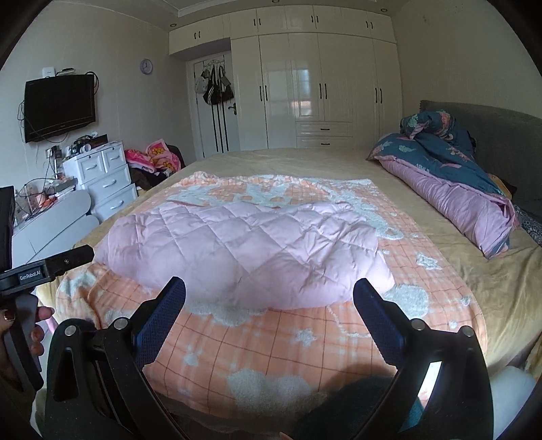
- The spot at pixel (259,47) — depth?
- Roughly 2.124 m.
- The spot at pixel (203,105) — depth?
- Roughly 3.125 m.
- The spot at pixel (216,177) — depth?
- Roughly 1.038 m.
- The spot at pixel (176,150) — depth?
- Roughly 2.404 m.
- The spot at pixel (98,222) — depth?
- Roughly 1.172 m.
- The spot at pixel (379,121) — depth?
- Roughly 2.420 m.
